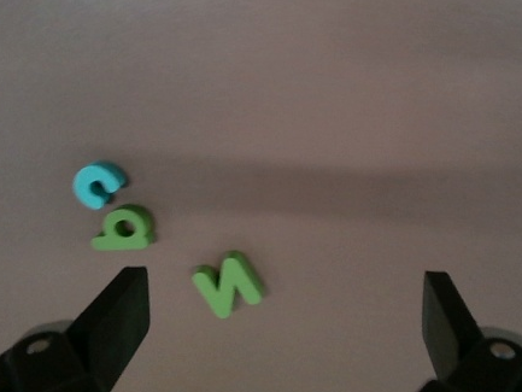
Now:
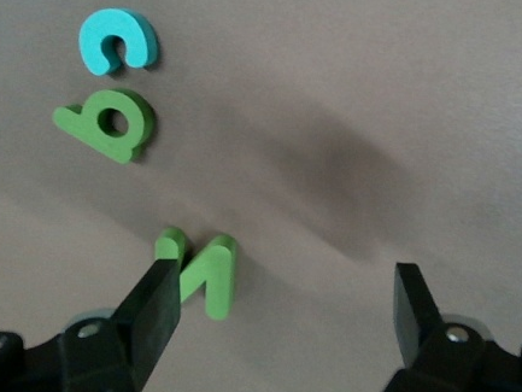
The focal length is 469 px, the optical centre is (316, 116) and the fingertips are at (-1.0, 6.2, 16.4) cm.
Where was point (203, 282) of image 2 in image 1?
[234, 287]
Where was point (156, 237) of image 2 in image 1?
[191, 277]
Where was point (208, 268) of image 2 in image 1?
[230, 276]
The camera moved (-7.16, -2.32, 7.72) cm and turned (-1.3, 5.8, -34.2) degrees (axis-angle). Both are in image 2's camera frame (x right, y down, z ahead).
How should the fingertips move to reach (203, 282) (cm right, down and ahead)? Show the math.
In image 1: (234, 287)
Lens distortion: small
With the camera's turn undone = (234, 287) rotated by (1.3, -5.8, 34.2) degrees = (105, 190)
Disparity in x = 105 - 203 = -98 px
Pixels from centre = 105 - 316 = -211 px
Depth = (focal length · move right - pixels from centre · move ahead) / disparity = (469 · (-7.16) - (-211) · 7.72) / (-98) = (-3358.04 - (-1628.92)) / (-98) = -1729.12 / (-98) = 17.6 cm
Right of the camera = (x - centre x) · depth / focal length = (203 - 316) · 17.6 / 469 = -4.2 cm
Down from the camera = (y - centre y) · depth / focal length = (282 - 116) · 17.6 / 469 = 6.2 cm
From the fingertips = (right, down, depth) - fingertips = (-4.2, 6.2, 17.6) - (-1.0, 6.2, 16.4) = (-3.2, 0.0, 1.2) cm
Between the fingers? maybe
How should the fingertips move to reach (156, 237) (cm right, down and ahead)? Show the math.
In image 1: (191, 277)
Lens distortion: small
With the camera's turn undone = (191, 277) rotated by (1.3, -5.8, 34.2) degrees = (73, 157)
Disparity in x = 73 - 156 = -83 px
Pixels from centre = 73 - 316 = -243 px
Depth = (focal length · move right - pixels from centre · move ahead) / disparity = (469 · (-7.16) - (-243) · 7.72) / (-83) = (-3358.04 - (-1875.96)) / (-83) = -1482.08 / (-83) = 17.9 cm
Right of the camera = (x - centre x) · depth / focal length = (156 - 316) · 17.9 / 469 = -6.1 cm
Down from the camera = (y - centre y) · depth / focal length = (237 - 116) · 17.9 / 469 = 4.6 cm
From the fingertips = (right, down, depth) - fingertips = (-6.1, 4.6, 17.9) - (-1.0, 6.2, 16.4) = (-5.1, -1.6, 1.5) cm
Between the fingers? no
